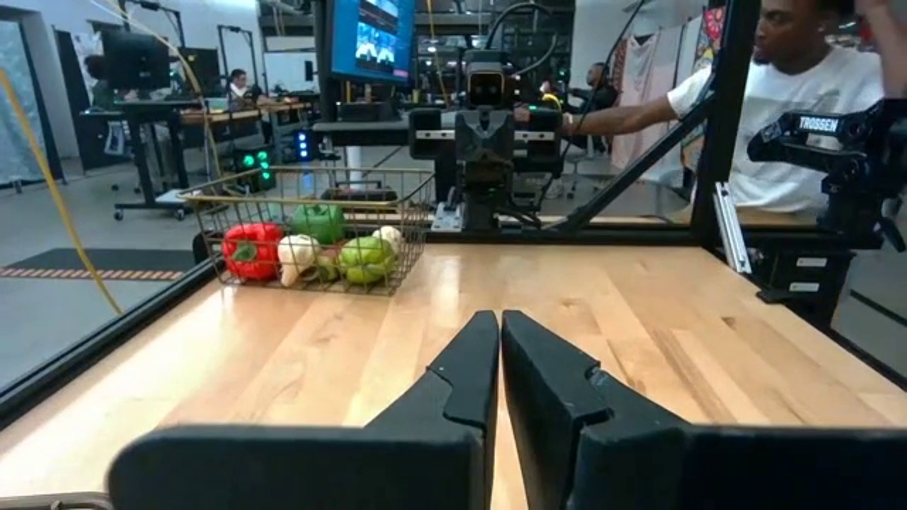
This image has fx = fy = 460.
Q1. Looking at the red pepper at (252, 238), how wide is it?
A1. ~0.068 metres

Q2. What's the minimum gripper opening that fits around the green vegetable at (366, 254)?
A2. ~0.069 metres

